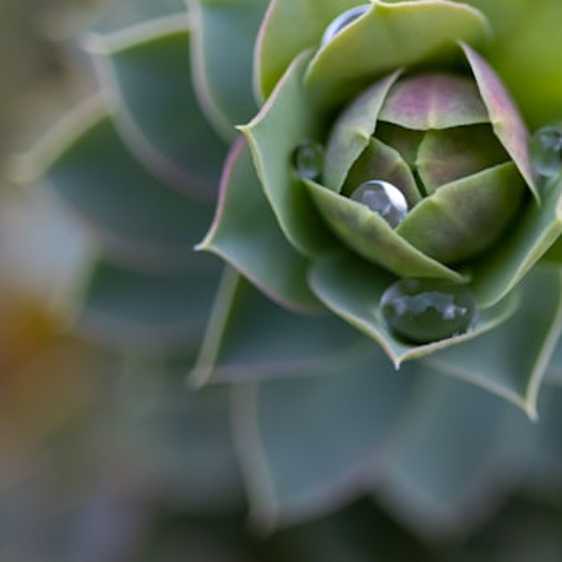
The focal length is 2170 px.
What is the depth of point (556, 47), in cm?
11.9
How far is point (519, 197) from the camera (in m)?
0.12
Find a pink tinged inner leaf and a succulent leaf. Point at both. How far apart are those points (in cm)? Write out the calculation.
Pink tinged inner leaf: at (503, 116), depth ≈ 11.6 cm
Succulent leaf: at (366, 308), depth ≈ 12.0 cm
Offset in the image plane ≈ 1.3 cm
Depth offset = 12.0 − 11.6 = 0.4 cm
Straight-line distance = √(offset in the image plane² + depth offset²) = √(1.3² + 0.4²) = 1.4 cm
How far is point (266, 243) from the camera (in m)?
0.12
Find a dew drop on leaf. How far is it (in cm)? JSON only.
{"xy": [427, 309], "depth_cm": 11.7}
